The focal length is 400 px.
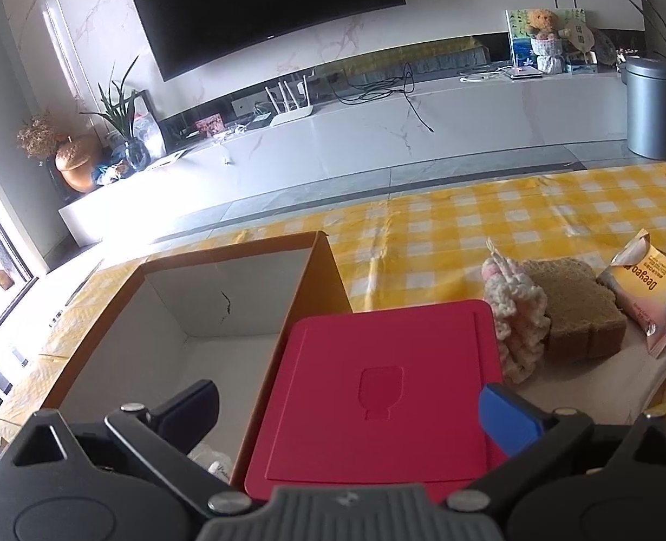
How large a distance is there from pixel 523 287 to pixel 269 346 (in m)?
0.250

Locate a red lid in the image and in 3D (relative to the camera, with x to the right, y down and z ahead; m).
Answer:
(384, 384), at (0.024, 0.054, 0.186)

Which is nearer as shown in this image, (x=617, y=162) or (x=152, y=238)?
(x=617, y=162)

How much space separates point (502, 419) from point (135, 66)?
2302 mm

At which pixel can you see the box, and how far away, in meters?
(103, 324), 0.331 meters

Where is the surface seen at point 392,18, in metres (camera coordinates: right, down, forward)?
(0.247, -1.107, 1.521)

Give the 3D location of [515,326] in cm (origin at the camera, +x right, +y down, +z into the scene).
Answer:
(12.8, 3.8, 26.4)

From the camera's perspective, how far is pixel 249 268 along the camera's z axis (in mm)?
367

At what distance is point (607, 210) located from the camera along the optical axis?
41.7cm

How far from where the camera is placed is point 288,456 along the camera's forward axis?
168 mm

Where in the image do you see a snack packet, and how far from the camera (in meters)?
(660,286), 0.241 meters

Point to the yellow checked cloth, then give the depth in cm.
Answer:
(465,226), 47.4 cm

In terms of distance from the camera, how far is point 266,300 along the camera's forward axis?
38.7cm

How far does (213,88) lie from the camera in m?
1.838

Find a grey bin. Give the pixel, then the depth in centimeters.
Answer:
(650,107), 111.1 centimeters

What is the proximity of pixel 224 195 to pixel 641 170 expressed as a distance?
1.753 metres

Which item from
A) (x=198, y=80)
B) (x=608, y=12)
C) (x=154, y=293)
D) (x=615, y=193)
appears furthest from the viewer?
(x=198, y=80)

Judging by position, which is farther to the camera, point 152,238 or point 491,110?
point 152,238

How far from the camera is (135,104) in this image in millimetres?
1897

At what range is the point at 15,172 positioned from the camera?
1924 mm

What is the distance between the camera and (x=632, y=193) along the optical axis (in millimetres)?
431

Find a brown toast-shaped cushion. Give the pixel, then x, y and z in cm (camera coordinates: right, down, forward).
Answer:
[579, 314], at (17.8, 3.0, 25.5)

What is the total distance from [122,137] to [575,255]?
211.4 centimetres
